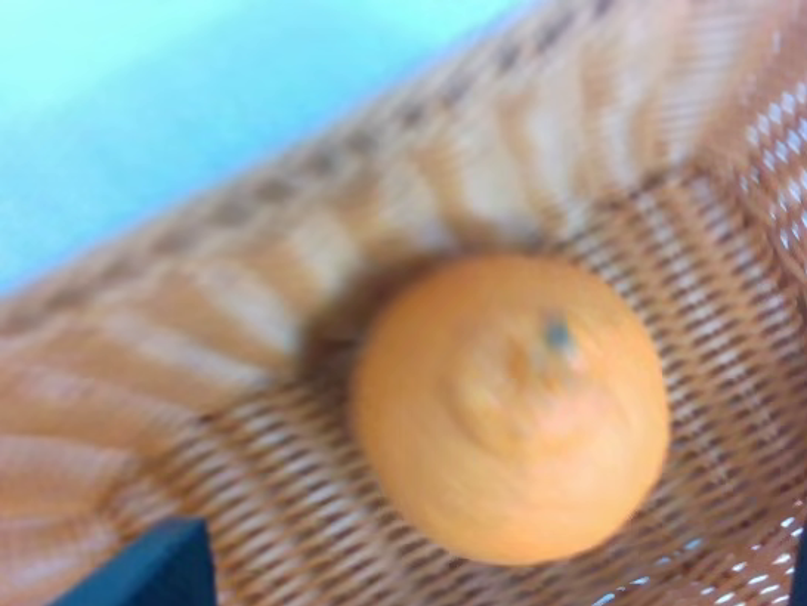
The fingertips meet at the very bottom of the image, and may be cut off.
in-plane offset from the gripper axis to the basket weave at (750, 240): Right by 82 mm, up by 0 mm.
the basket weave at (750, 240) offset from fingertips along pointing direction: 171 mm.
